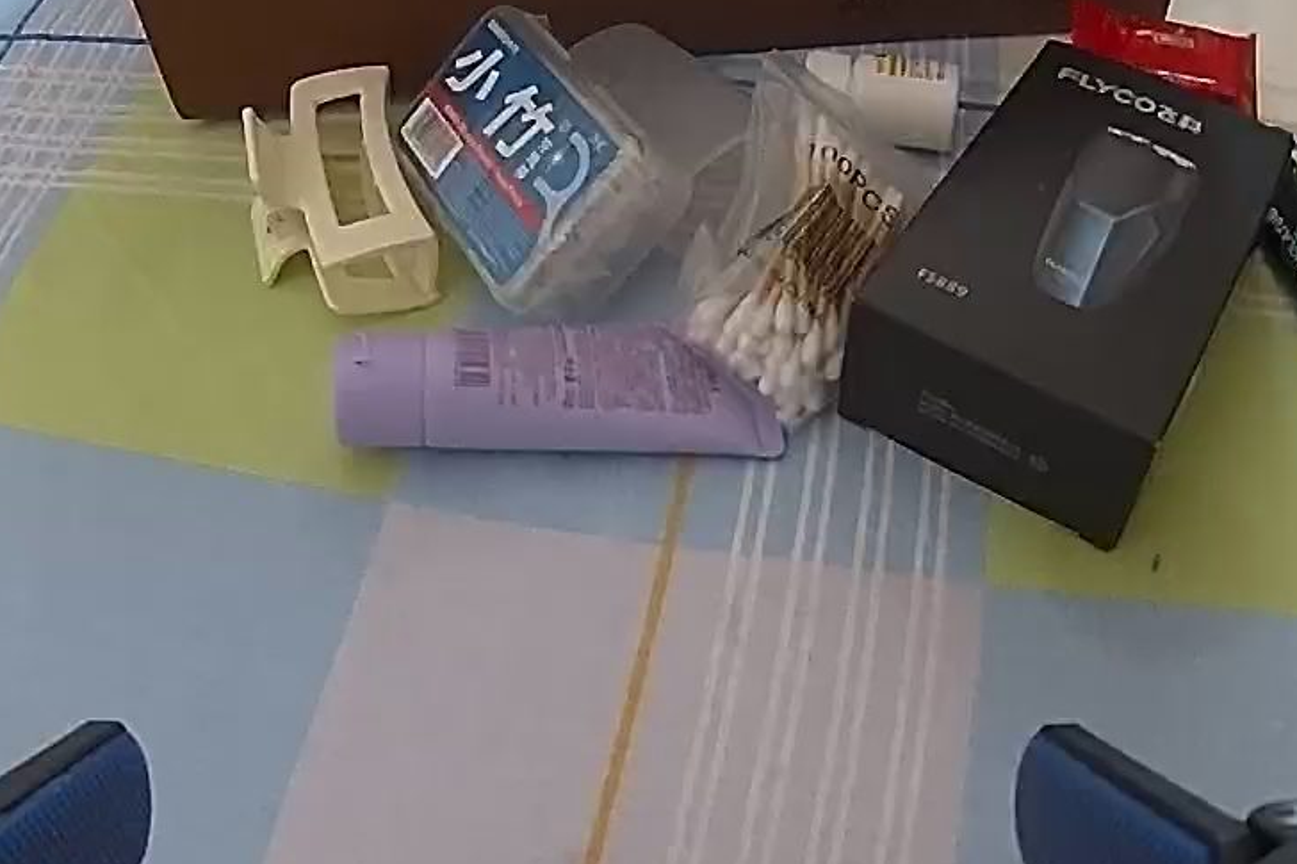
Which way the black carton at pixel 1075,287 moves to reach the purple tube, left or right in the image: left.
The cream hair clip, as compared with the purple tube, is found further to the left in the image.
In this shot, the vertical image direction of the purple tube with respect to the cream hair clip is down.
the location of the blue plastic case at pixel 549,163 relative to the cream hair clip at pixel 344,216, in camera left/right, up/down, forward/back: 5.8 cm to the right, 1.0 cm up and 2.4 cm back
